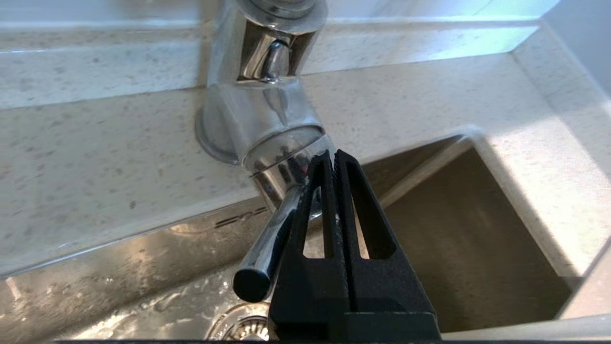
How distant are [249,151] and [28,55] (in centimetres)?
15.2

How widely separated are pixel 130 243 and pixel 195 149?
8.0 centimetres

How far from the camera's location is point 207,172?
234 millimetres

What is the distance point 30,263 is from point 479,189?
0.398 m

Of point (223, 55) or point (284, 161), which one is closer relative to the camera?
point (284, 161)

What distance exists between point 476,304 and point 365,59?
321 mm

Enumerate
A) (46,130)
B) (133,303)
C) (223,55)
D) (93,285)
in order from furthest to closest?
(133,303), (93,285), (46,130), (223,55)

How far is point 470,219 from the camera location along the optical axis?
36.4 cm

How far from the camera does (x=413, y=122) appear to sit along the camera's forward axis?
0.332 m

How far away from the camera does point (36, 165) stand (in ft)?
0.640

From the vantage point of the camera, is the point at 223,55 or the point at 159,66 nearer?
the point at 223,55

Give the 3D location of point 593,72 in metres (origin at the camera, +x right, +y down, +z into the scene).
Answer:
(0.412, -0.146, 0.441)

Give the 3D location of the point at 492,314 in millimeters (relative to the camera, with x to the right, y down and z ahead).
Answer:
(223, 165, 365)

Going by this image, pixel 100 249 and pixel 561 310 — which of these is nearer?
pixel 100 249

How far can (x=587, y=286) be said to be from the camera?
0.311m

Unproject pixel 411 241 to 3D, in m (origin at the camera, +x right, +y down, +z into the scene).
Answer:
(0.151, 0.094, 0.440)

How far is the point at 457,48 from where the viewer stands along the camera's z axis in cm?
39.3

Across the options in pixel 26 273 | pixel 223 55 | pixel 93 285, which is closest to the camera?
pixel 223 55

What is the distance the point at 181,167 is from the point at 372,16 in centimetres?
20.9

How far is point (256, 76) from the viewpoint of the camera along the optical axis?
15.6 centimetres

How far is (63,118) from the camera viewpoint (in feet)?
0.692

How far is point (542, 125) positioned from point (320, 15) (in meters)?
0.426

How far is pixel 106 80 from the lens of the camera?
0.214m
